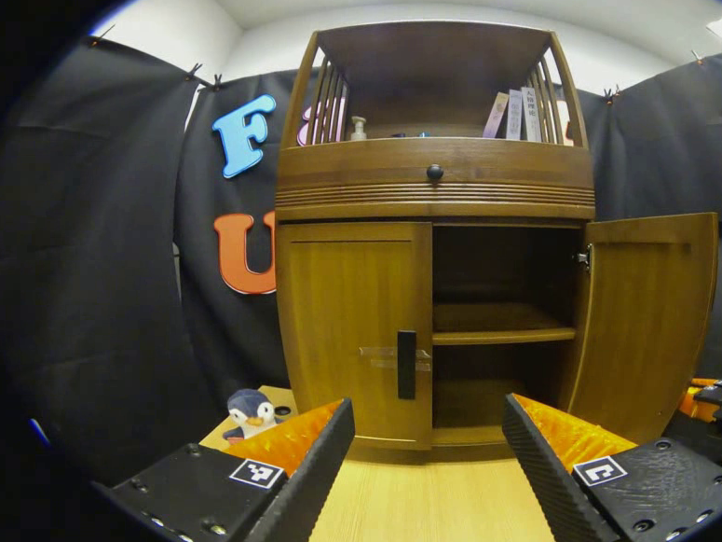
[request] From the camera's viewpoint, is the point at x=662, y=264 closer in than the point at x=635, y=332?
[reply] Yes.
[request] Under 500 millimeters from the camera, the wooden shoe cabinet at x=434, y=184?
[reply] Yes.
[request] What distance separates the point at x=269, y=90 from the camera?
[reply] 863 millimeters.
